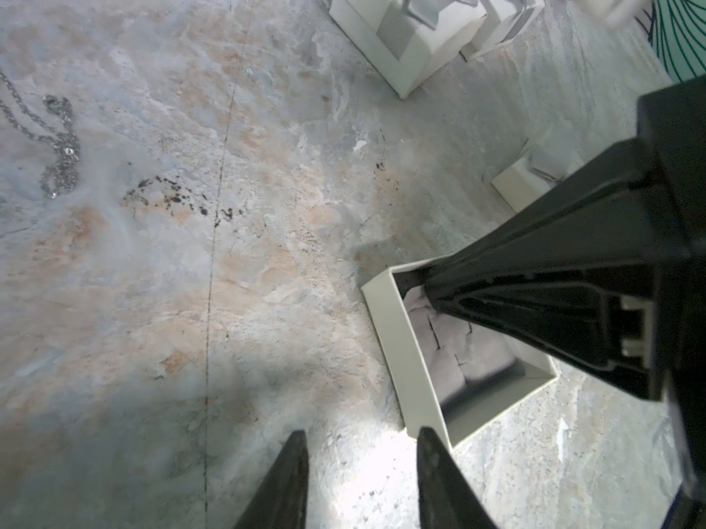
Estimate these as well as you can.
Question: Is it point (514, 442) or point (580, 137) that's closer to the camera?
Answer: point (514, 442)

Question: Which one's further back, point (230, 100) or point (689, 294)?
Answer: point (230, 100)

Question: Report the depth value at point (203, 194). Report lengths in inches.
Answer: 5.5

Question: how about point (447, 357), is it farther than 8 in from the camera
Answer: No.

Question: Has point (52, 424) got more than 2 in of space between it and the camera?
Answer: Yes.

